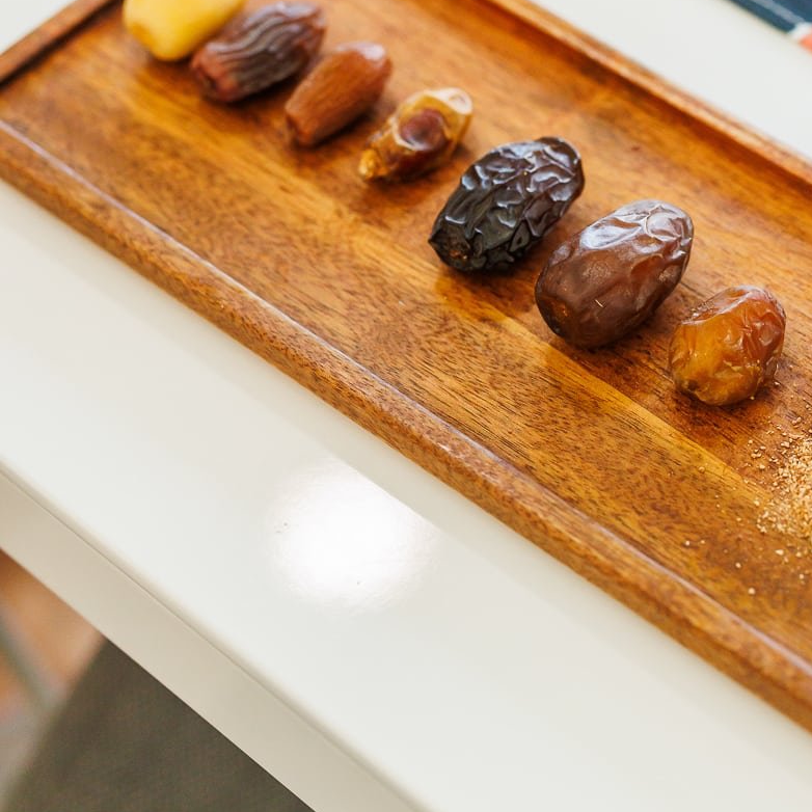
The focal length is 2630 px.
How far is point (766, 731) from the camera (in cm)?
60.7
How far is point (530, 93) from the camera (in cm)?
72.4
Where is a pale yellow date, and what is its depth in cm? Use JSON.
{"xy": [184, 5], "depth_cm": 72.2}
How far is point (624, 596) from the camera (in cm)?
62.2
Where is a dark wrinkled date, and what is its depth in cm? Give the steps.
Position in the image: (615, 272)
Opposite edges: (551, 328), (684, 213)
Apparent span = sqrt((684 - 551)^2 + (328 - 213)^2) = 176 px
Physical span ≈ 4.3 cm
Depth = focal length * physical span / apparent span = 2630 * 4.3 / 176 = 64.3 cm
